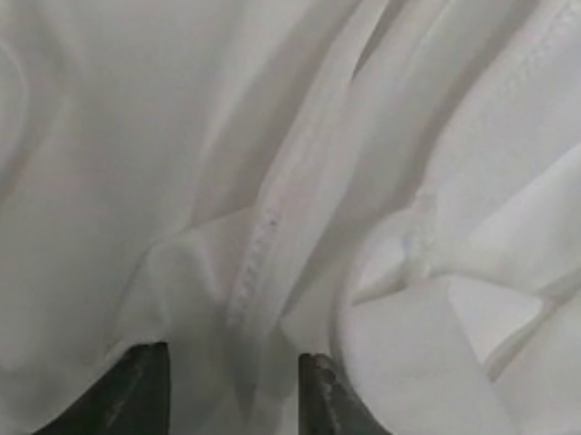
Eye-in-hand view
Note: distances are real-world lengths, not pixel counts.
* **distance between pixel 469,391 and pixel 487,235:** 0.031 m
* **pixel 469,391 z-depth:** 0.167 m
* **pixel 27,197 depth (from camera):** 0.148 m
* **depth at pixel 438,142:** 0.157 m
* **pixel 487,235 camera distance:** 0.170 m
